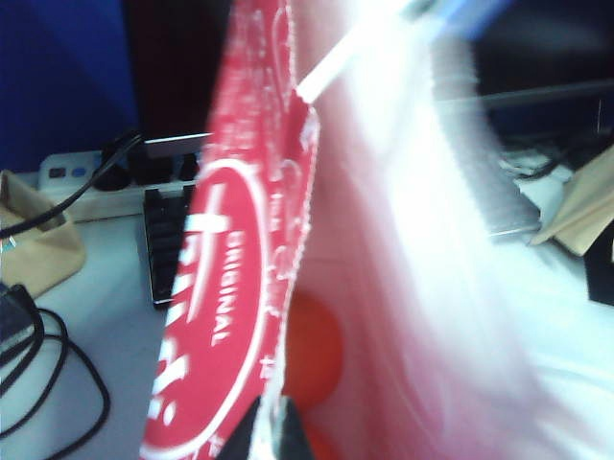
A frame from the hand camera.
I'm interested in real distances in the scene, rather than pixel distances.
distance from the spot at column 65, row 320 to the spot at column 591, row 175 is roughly 23.2 in
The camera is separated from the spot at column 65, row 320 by 14.9 in.
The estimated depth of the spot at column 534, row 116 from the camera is 28.0 in.
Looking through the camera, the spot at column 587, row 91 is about 22.5 in away.
